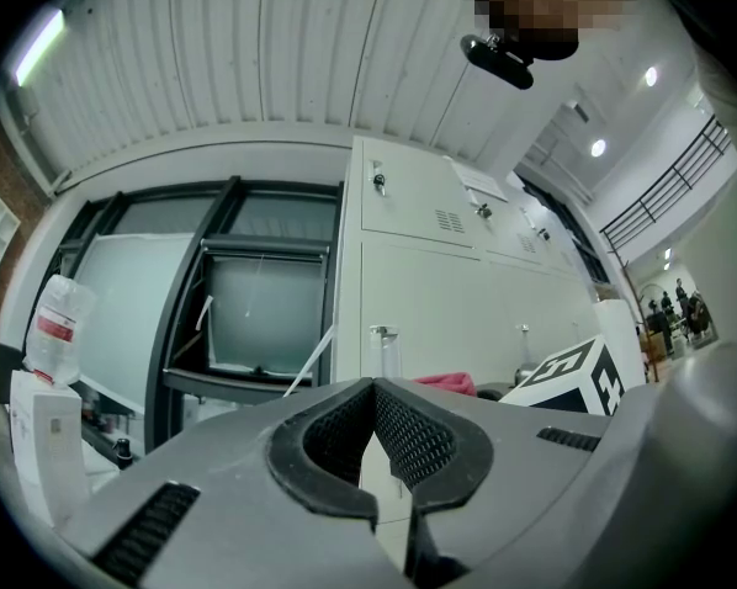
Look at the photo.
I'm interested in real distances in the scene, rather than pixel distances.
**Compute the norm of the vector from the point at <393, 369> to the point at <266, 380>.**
Roughly 113.2 cm

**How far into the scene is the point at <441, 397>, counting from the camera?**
Roughly 8.3 cm

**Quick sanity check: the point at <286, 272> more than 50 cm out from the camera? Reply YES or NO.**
YES

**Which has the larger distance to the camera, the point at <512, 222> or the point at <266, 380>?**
The point at <266, 380>

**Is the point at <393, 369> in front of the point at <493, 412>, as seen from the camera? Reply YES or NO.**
NO

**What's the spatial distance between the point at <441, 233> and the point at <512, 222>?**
Roughly 32.4 cm

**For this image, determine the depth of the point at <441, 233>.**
Roughly 36.6 cm

